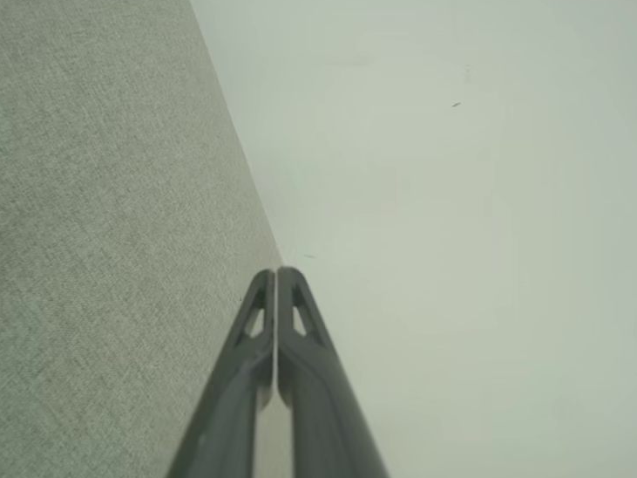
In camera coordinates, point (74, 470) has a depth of 16 centimeters.
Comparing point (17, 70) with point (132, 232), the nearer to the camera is point (17, 70).
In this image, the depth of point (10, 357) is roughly 15 centimeters.
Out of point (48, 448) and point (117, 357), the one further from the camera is point (117, 357).
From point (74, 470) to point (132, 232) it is 13 centimeters.
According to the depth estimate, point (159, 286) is 25 centimeters from the camera.
